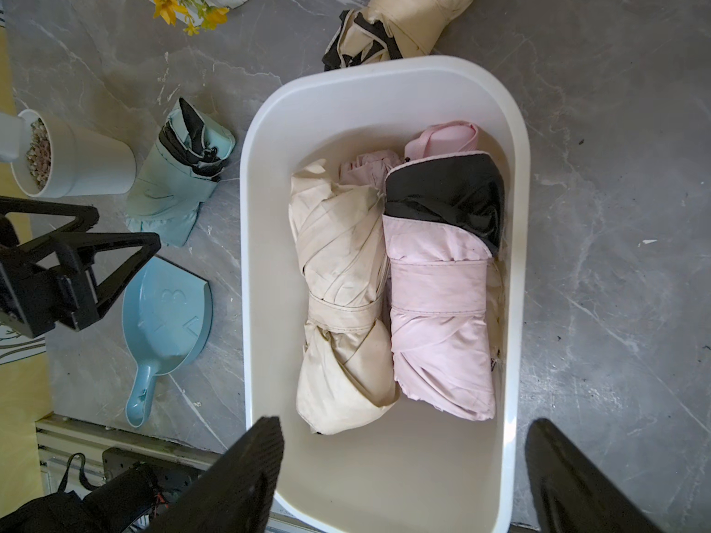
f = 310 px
* **TCP correction for the white storage box at pixel column 420, row 470 (millimetres; count right and down as positive):** (15, 134)
* **lateral gap from the gripper to the beige umbrella at pixel column 395, row 29 (millimetres; positive means right):** -3
* **the cream fabric umbrella at pixel column 346, row 391 left/right of gripper:** left
* **wrist frame vert delta from the tool axis to the beige umbrella at pixel column 395, row 29 (millimetres; use signs: + is down):** -128
* **axial distance tip to the beige umbrella at pixel column 395, row 29 (millimetres):** 223
